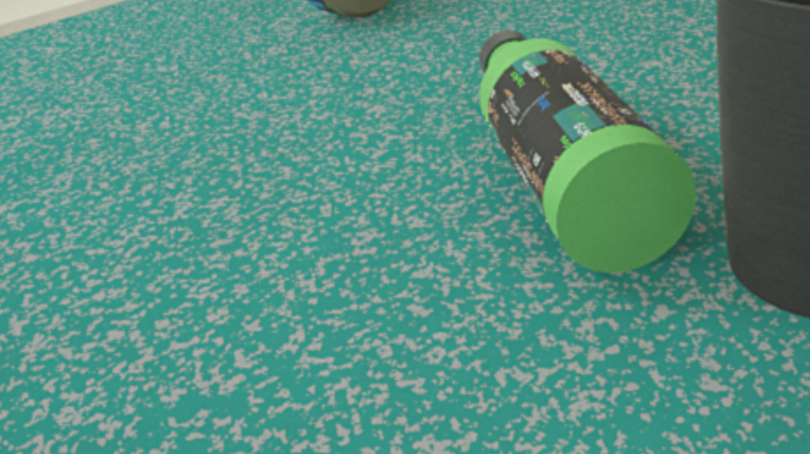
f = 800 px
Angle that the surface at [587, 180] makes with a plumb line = 0 degrees
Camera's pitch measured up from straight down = 58 degrees
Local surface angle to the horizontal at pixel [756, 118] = 87 degrees
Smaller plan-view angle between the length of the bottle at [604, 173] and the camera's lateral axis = 81 degrees
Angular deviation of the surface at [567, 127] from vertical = 64 degrees
